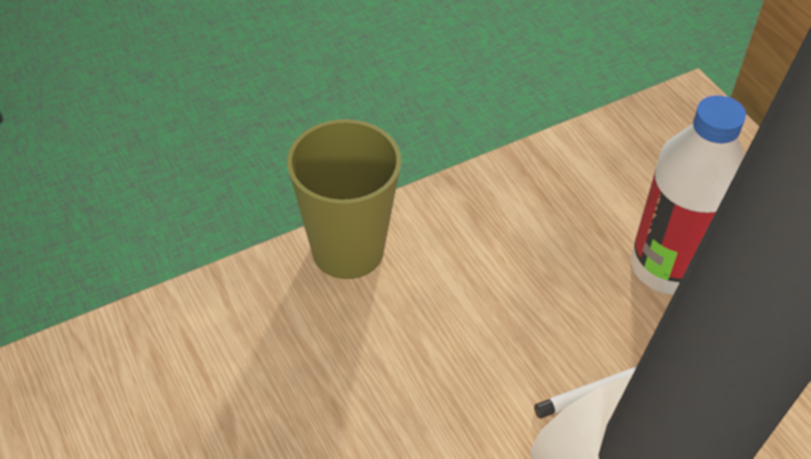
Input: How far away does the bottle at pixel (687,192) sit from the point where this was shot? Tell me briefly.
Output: Somewhere near 69.0 centimeters.
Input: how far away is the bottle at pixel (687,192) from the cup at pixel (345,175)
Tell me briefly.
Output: roughly 23.9 centimeters
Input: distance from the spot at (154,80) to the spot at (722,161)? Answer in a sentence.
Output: They're about 161.1 centimeters apart.
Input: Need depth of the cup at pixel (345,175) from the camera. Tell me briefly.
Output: 77.1 centimeters or so.
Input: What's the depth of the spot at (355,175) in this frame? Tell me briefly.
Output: Maybe 77.0 centimeters.
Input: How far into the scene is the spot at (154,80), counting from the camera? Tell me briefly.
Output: Roughly 210.9 centimeters.
